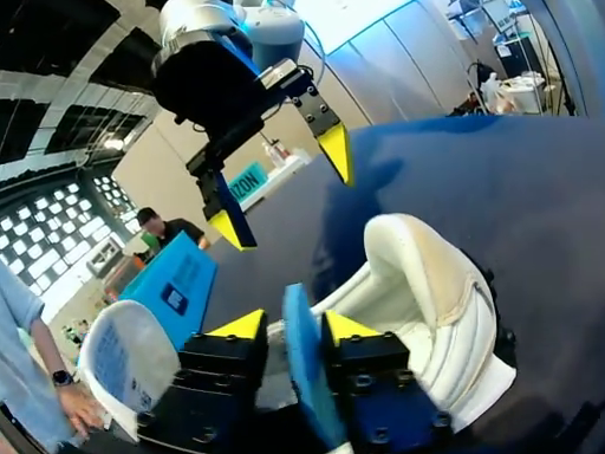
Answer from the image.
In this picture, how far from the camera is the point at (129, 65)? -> 3.942 m
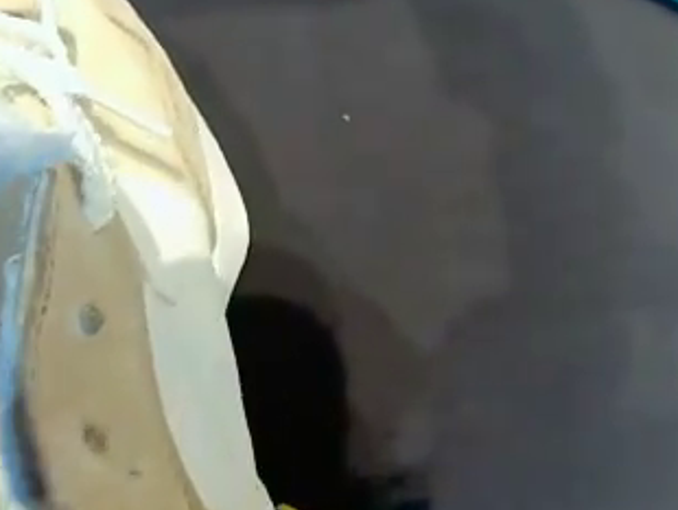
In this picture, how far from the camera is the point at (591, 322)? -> 0.182 m
